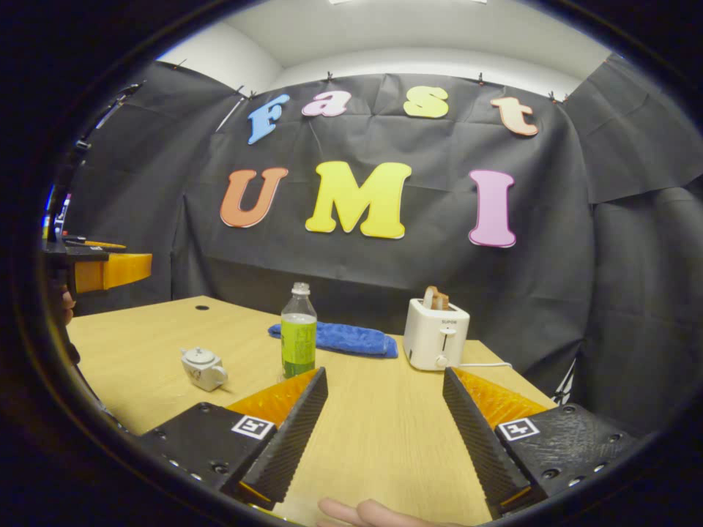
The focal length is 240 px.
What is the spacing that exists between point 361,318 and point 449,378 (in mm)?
667

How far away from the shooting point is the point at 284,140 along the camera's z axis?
0.943 meters

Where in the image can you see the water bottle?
(299, 334)

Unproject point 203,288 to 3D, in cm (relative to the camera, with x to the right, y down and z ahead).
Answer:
(-74.3, 12.8, 99.4)

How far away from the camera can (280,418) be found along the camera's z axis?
3.25 inches

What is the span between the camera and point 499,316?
63.6 cm

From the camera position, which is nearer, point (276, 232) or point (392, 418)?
point (392, 418)

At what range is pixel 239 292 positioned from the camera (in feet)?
3.011

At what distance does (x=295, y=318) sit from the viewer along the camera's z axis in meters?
0.390

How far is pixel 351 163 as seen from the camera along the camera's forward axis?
0.830 metres

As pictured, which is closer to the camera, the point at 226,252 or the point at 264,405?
the point at 264,405

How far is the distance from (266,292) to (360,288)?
15.13 inches

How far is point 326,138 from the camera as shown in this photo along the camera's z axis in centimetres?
87.3

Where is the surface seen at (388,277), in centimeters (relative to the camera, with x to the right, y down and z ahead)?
(11.9, 5.3, 75.1)

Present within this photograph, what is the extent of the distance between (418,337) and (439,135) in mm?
829

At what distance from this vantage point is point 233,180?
994 mm

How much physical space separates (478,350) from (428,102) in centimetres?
113.7

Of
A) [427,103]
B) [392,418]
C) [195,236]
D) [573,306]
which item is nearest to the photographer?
[392,418]
